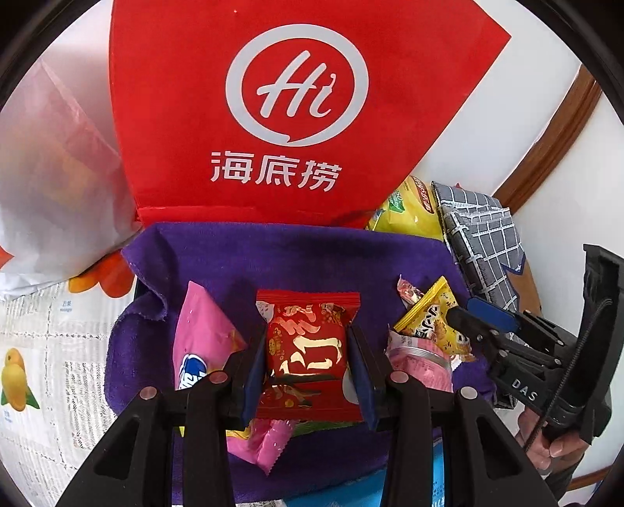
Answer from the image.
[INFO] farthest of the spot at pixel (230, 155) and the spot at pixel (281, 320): the spot at pixel (230, 155)
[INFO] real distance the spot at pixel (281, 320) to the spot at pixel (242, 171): 0.109 m
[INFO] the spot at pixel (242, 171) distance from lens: 0.154 m
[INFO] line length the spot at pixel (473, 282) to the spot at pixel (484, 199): 0.203 m
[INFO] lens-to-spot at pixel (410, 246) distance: 0.257 m
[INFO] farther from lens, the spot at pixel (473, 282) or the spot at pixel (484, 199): the spot at pixel (484, 199)
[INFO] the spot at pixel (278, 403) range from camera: 0.098 m
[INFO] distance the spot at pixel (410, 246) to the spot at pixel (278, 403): 0.225 m
